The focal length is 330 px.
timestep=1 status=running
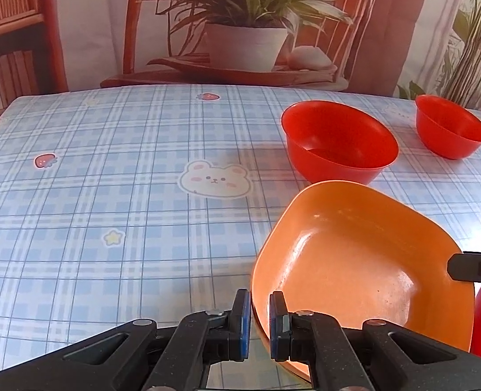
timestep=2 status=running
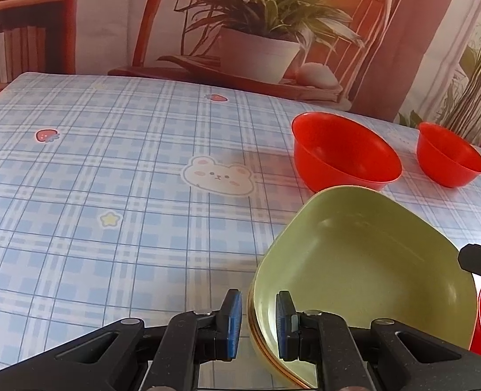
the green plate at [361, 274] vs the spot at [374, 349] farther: The green plate at [361, 274]
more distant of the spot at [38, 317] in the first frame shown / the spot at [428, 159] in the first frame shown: The spot at [428, 159] in the first frame shown
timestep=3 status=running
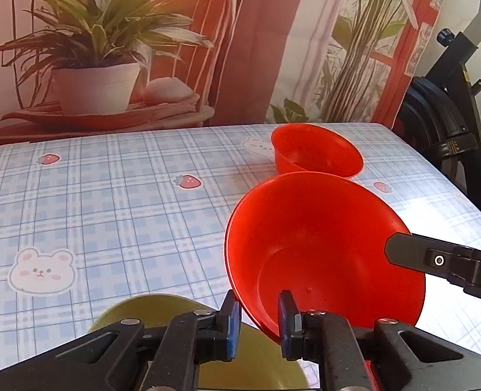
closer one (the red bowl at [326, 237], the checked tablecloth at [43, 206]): The red bowl
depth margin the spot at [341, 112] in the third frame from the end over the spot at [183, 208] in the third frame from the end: 2.2 inches
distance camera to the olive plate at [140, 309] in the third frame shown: 7.6 inches
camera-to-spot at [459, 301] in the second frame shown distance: 6.7 inches
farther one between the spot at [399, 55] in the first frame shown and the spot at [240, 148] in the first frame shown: The spot at [399, 55] in the first frame shown
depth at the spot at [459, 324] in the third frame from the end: 6.2 inches
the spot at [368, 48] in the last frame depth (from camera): 23.9 inches
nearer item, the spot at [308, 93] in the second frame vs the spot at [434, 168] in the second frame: The spot at [434, 168] in the second frame
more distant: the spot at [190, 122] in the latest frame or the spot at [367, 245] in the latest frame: The spot at [190, 122] in the latest frame
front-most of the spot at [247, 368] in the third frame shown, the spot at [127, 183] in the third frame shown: The spot at [247, 368] in the third frame shown
